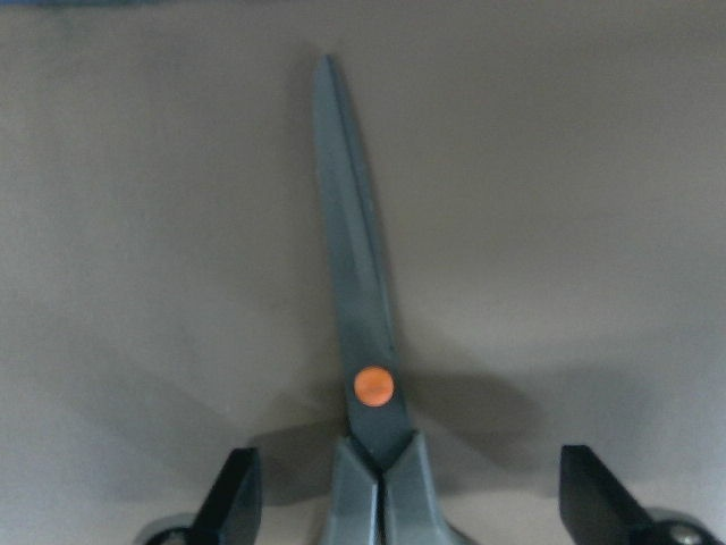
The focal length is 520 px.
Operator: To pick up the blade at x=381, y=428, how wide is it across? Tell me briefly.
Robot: The estimated width of the blade at x=381, y=428 is 1.3 centimetres.
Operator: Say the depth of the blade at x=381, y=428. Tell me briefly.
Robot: In camera coordinates, the blade at x=381, y=428 has a depth of 13.8 centimetres.
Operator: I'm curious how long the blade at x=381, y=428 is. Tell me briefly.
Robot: The overall length of the blade at x=381, y=428 works out to 10.4 centimetres.
